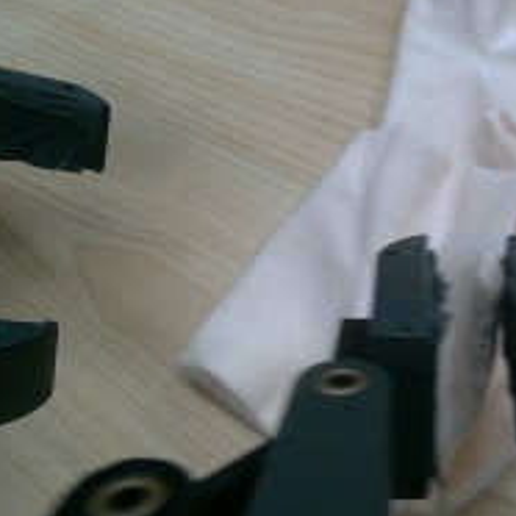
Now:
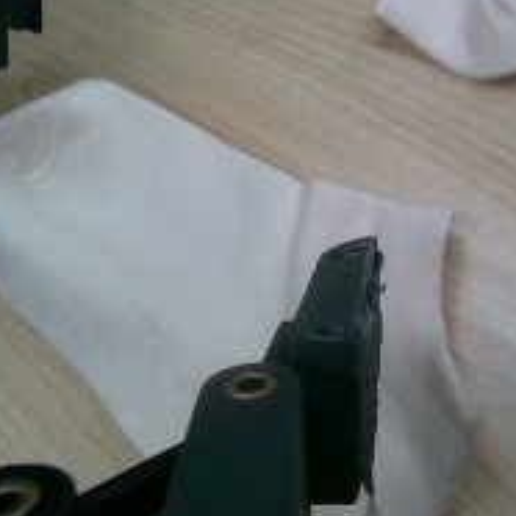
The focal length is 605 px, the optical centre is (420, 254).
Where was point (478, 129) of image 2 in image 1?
hidden
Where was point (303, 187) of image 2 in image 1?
moved
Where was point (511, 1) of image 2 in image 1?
out of view
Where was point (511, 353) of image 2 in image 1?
out of view
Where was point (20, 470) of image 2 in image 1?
on the gripper
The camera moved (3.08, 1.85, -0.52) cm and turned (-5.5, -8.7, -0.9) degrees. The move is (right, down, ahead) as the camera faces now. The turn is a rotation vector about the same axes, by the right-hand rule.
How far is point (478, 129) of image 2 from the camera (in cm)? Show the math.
In image 1: hidden, so can't triangulate
Estimated depth: about 16.8 cm
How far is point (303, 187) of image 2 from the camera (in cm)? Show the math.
In image 1: it moved, so can't triangulate
Estimated depth: about 16.9 cm
